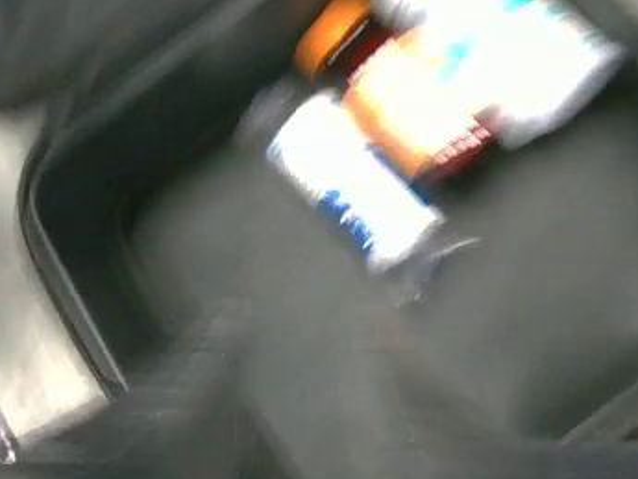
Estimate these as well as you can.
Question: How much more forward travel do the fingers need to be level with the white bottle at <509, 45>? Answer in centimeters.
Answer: I'd say 17.1 cm.

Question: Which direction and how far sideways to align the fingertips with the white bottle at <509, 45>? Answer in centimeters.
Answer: Looks like 8.0 cm right.

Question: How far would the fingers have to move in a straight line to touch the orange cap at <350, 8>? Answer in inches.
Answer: About 8.0 in.

